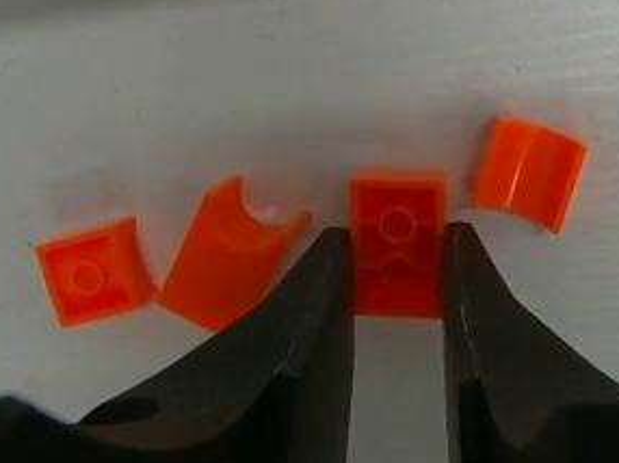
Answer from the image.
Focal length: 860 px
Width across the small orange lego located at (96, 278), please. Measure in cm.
1.7 cm
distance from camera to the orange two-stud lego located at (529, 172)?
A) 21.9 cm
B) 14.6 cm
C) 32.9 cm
B)
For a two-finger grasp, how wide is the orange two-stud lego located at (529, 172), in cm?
1.6 cm
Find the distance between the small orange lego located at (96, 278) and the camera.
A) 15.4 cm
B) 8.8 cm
A)
